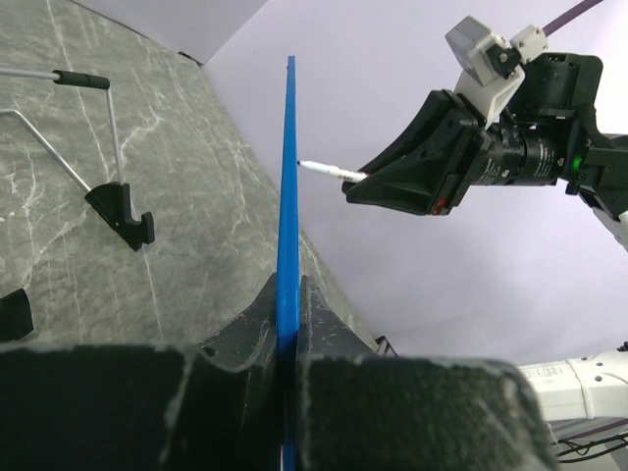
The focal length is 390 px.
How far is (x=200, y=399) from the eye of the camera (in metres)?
0.042

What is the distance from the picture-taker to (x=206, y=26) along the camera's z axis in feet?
2.518

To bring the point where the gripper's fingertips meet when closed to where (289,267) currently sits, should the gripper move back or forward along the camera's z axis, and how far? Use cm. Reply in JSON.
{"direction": "back", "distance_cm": 4.9}

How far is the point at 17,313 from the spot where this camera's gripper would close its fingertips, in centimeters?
20.8

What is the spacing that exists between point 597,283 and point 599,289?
13mm

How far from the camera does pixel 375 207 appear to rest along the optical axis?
30.40 inches

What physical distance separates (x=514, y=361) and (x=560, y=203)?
0.306 meters

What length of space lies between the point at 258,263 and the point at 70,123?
0.949ft

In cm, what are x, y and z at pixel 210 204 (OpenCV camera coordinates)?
(-14.6, -4.8, 55.0)

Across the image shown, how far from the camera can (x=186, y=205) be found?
0.501 m

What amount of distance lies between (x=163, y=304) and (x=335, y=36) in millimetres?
626

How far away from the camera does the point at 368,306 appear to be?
2.636ft

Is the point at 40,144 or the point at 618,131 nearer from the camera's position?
the point at 40,144

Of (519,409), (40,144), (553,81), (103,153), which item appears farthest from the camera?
(103,153)

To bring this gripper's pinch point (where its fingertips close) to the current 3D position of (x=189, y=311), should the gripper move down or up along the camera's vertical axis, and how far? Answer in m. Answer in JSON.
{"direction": "down", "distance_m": 0.059}

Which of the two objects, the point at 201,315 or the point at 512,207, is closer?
the point at 201,315

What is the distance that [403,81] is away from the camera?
2.372 ft

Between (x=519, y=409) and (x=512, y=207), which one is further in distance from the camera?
(x=512, y=207)

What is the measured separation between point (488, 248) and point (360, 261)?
244 millimetres

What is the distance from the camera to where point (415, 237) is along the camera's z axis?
75.4cm

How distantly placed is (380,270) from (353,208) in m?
0.137

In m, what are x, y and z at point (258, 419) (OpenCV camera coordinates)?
(-0.009, 0.029, 0.061)

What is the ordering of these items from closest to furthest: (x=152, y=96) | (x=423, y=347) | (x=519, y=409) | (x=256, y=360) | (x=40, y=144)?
(x=519, y=409), (x=256, y=360), (x=40, y=144), (x=152, y=96), (x=423, y=347)

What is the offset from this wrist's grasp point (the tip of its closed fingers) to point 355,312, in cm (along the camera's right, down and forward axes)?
(9.2, 13.1, 62.1)

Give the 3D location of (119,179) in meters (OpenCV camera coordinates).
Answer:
(-0.189, -0.058, 0.373)

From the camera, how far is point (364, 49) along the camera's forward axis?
0.739 metres

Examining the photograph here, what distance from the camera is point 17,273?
28.1 centimetres
